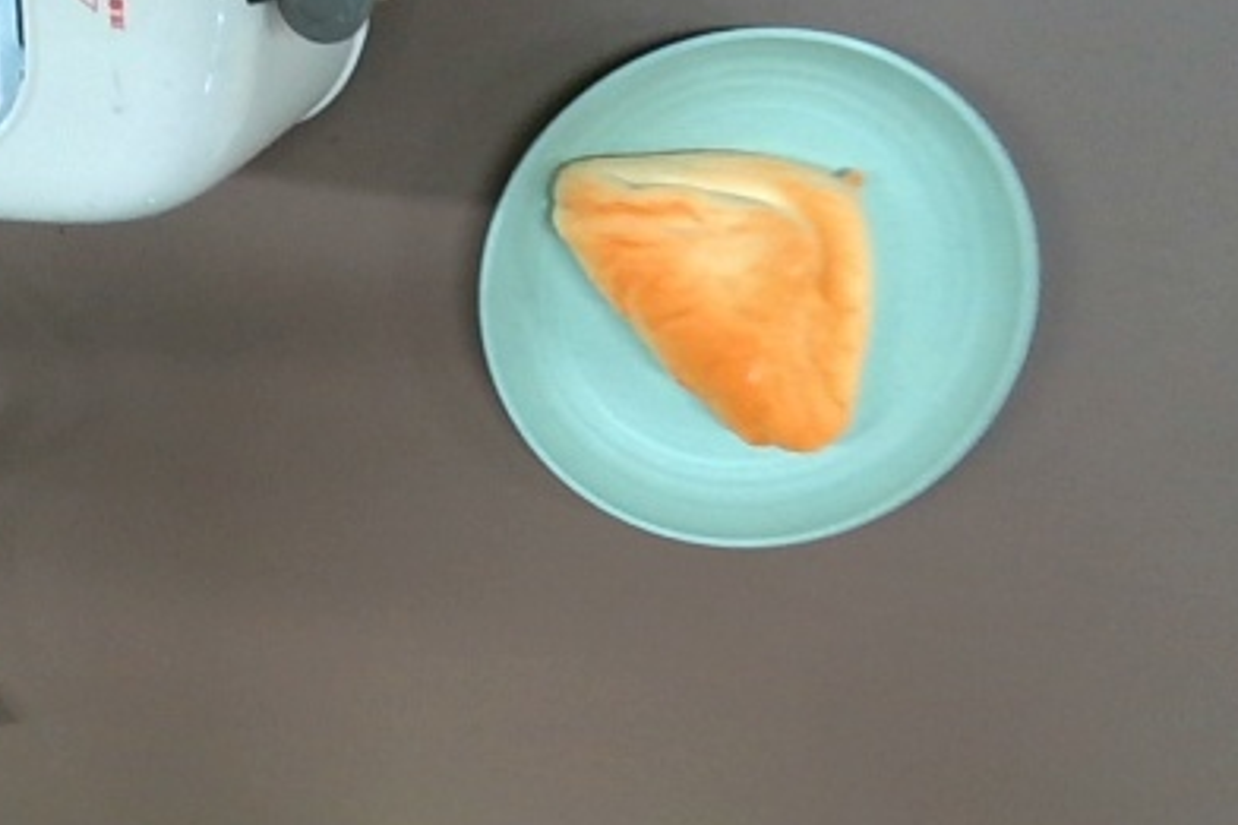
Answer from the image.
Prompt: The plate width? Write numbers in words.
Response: eight inches

